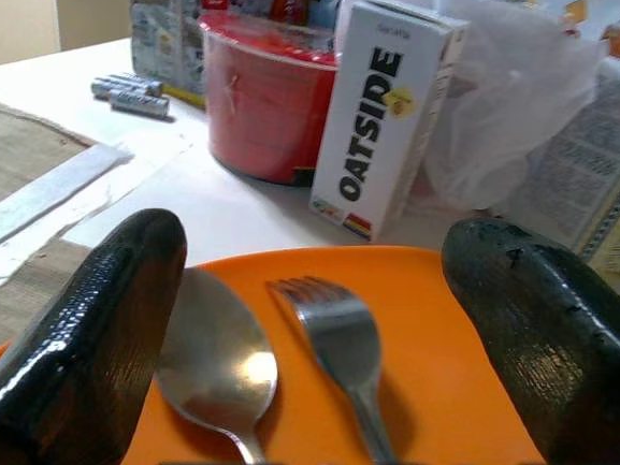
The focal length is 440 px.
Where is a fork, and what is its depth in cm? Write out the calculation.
Pixel: (342, 347)
Opposite edges: (329, 375), (381, 344)
Apparent span = sqrt((381 - 329)^2 + (375 - 344)^2) = 61 px
Actual span: about 2.1 cm
Depth = focal length * actual span / apparent span = 440 * 2.1 / 61 = 15.1 cm
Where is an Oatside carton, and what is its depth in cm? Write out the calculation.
Pixel: (386, 117)
Opposite edges: (357, 233), (409, 14)
Apparent span = sqrt((409 - 357)^2 + (233 - 14)^2) = 225 px
Actual span: about 11.0 cm
Depth = focal length * actual span / apparent span = 440 * 11.0 / 225 = 21.5 cm
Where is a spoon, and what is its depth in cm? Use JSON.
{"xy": [215, 357], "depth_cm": 14.0}
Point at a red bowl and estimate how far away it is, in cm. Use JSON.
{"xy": [261, 97], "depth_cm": 24.4}
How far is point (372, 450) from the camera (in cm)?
12.4
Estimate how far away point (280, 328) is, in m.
0.160
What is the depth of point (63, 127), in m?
0.287
